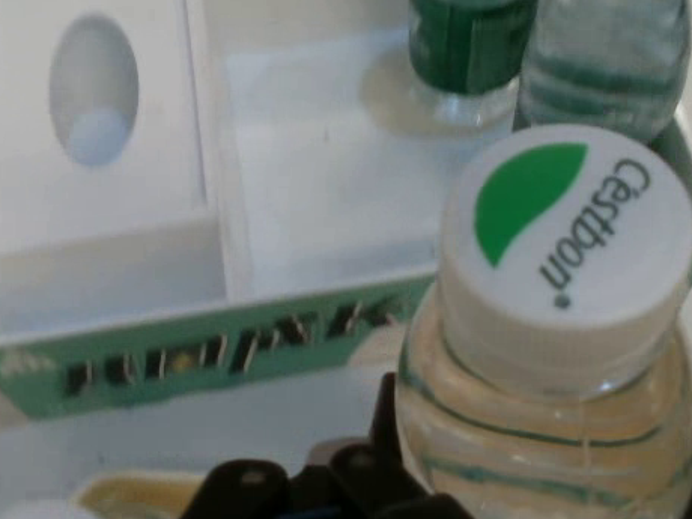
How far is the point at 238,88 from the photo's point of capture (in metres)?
0.498

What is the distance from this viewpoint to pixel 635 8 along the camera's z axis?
302mm

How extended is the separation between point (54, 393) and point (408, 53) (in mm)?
232

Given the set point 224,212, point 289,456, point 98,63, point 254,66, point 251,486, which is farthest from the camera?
point 254,66

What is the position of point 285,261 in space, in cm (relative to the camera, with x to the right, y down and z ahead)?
(-3.0, 0.1, 44.5)

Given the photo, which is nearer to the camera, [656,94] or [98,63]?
[656,94]

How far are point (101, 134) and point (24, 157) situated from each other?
9.6cm

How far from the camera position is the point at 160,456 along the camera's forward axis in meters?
0.405

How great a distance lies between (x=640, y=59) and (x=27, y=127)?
254 mm

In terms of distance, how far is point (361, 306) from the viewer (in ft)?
1.198

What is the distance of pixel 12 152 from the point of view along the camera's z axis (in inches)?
15.45

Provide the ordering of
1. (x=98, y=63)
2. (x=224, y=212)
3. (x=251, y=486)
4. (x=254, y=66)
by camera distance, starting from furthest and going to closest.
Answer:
(x=254, y=66) → (x=98, y=63) → (x=224, y=212) → (x=251, y=486)

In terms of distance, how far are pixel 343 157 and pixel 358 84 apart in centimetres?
4.7

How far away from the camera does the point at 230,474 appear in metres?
0.133

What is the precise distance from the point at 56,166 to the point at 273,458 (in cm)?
15.6

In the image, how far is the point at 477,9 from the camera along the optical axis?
394mm

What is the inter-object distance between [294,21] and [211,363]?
7.98 inches

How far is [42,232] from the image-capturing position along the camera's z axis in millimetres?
371

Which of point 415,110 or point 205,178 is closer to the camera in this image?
point 205,178

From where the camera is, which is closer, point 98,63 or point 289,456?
point 289,456

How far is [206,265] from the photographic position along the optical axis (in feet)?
1.266

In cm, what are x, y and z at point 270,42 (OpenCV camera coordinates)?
(-4.2, -12.0, 50.3)

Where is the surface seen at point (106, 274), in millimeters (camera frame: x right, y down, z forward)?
(-100, 6, 383)
